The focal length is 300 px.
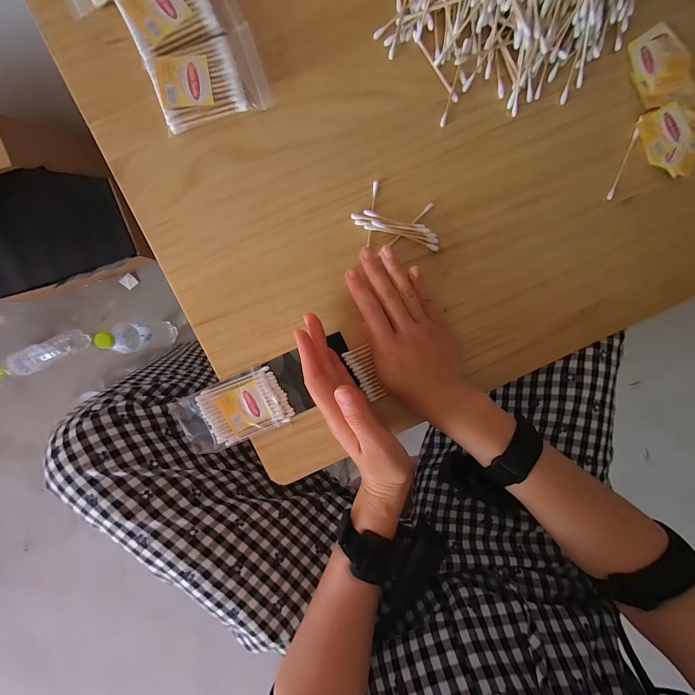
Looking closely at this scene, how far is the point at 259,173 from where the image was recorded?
0.913 feet

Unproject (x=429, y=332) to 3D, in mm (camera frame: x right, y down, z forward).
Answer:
(76, -14, 276)

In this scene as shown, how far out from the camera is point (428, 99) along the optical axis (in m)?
0.28

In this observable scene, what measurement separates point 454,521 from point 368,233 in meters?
0.32

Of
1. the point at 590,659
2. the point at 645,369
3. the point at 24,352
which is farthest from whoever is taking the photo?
the point at 645,369

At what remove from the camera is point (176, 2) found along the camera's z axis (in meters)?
0.24

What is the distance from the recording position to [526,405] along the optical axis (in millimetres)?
348

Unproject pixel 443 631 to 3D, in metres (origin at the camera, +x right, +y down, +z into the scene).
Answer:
(0.085, 0.249, 0.260)

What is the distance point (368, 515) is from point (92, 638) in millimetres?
1482

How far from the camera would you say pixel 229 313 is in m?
0.29

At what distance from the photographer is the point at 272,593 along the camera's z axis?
0.30 metres

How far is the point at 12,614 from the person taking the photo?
88.3 cm

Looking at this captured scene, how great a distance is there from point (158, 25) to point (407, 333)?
0.33m

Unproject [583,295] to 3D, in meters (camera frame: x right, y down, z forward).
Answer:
(0.254, -0.056, 0.319)

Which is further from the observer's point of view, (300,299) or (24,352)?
(24,352)

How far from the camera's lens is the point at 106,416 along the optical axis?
0.955 feet

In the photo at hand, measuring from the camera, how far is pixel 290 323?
29.8cm

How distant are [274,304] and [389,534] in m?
0.23

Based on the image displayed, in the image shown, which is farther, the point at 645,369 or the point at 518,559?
the point at 645,369

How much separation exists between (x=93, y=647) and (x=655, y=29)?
1.96 metres

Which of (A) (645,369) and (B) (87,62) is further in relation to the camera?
(A) (645,369)

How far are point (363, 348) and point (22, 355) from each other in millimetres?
943

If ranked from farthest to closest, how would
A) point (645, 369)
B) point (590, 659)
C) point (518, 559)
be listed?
point (645, 369) > point (518, 559) > point (590, 659)
